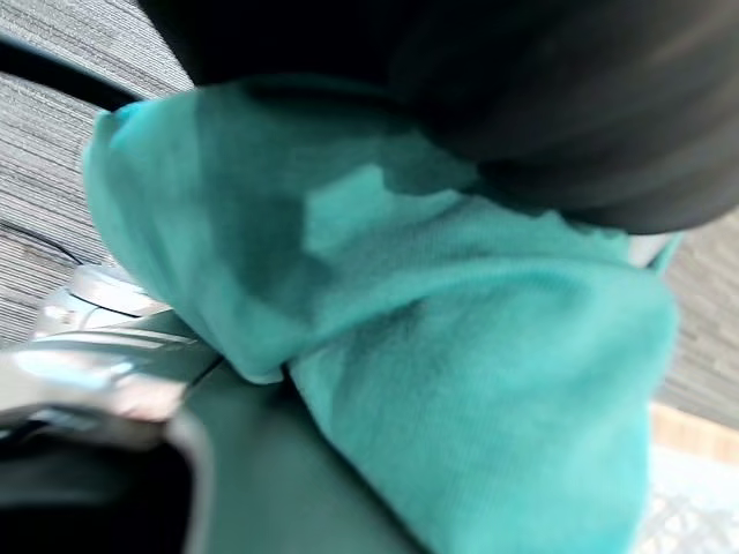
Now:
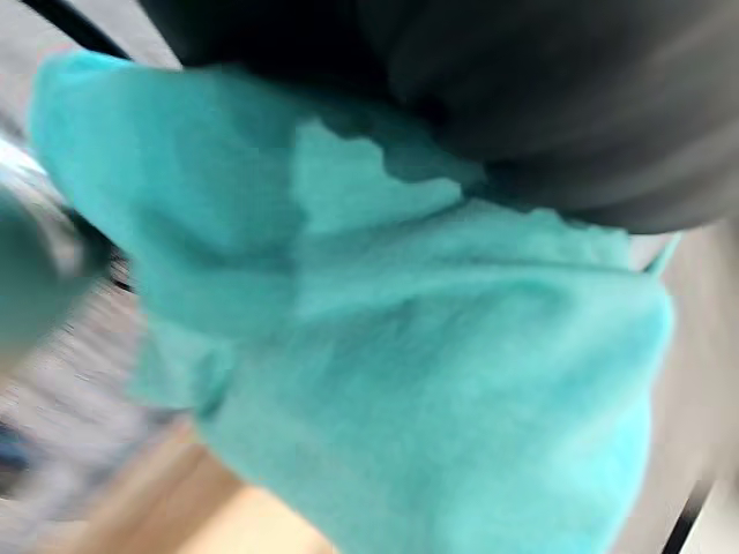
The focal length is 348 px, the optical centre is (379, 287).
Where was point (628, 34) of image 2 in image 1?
on the gripper
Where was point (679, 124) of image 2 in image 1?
on the gripper
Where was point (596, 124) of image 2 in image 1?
on the gripper
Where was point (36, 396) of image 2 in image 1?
hidden
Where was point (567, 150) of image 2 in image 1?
on the gripper
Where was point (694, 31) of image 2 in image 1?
on the gripper
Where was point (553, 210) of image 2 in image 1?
on the gripper
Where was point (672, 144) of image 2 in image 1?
on the gripper
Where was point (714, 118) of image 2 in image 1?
on the gripper
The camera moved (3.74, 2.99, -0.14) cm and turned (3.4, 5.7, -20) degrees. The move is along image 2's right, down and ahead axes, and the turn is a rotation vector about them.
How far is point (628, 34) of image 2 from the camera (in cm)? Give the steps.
Same point in image 1: it moves with the camera, so can't triangulate
Depth by eye ≈ 4.1 cm
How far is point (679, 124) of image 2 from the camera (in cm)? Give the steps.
Same point in image 1: it moves with the camera, so can't triangulate
Depth by eye ≈ 5.0 cm
